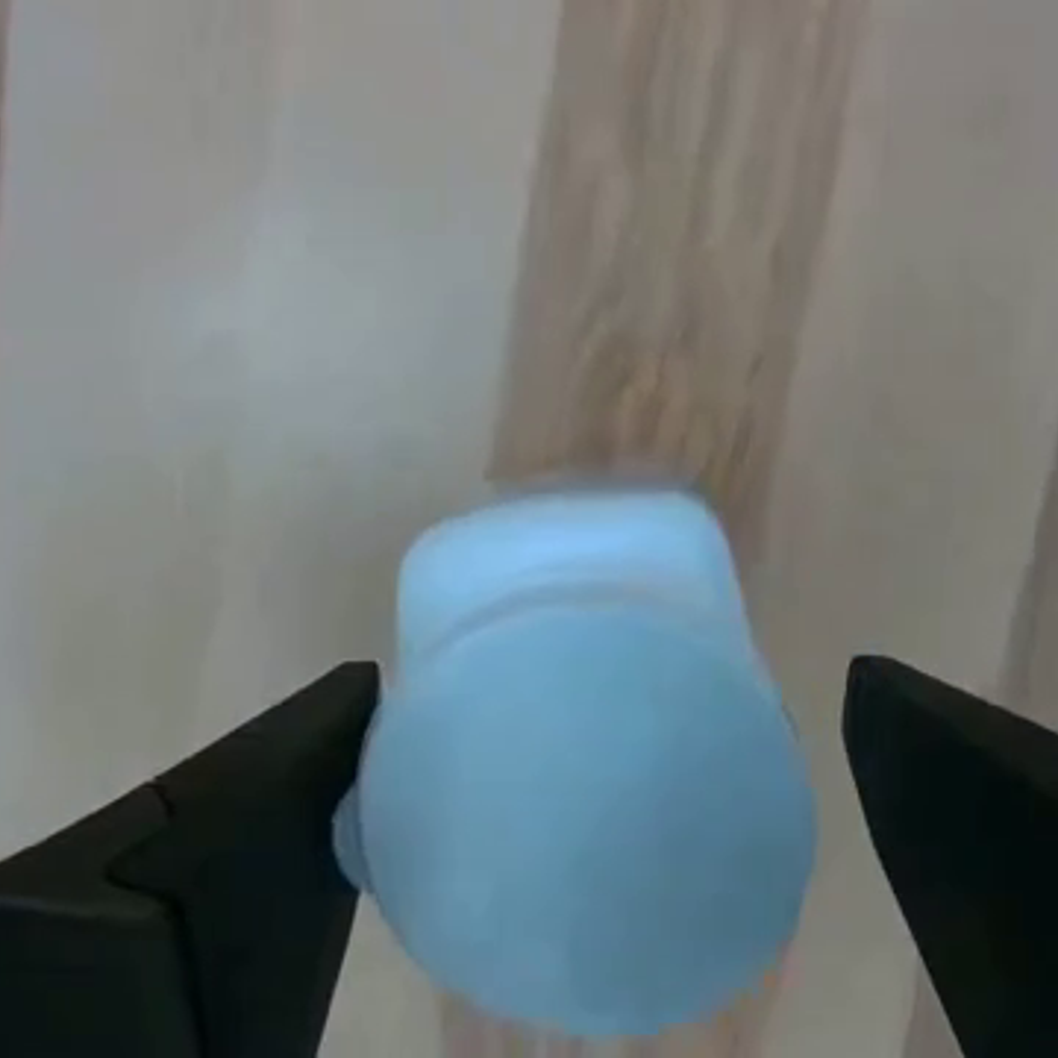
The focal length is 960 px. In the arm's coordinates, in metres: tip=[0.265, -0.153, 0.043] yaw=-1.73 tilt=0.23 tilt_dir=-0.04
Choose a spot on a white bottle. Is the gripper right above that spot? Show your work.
White bottle: pixel (592, 747)
Going straight down, the gripper lands at: (614, 706)
Error right in the image ≈ -0.004 m
Error up in the image ≈ 0.005 m, ignoring height (the point only appears below the landing spot because of the viewpoint)
Image right, in the arm's axes = (cos(yaw), sin(yaw)) = (cos(-1.73), sin(-1.73)) = (-0.159, -0.987)
Image up, in the arm's axes = (-sin(yaw), cos(yaw)) = (0.987, -0.159)
Move = error right × image right + error up × image up = -0.004 × (-0.159, -0.987) + 0.005 × (0.987, -0.159) = (0.006, 0.003) m
Goal = tip + move = (0.265, -0.153) + (0.006, 0.003) = (0.271, -0.150) m
Distance to move = √(0.006² + 0.003²) = 0.007 m
Lined up (within 0.02 m)? 0.007 < 0.02, so yes
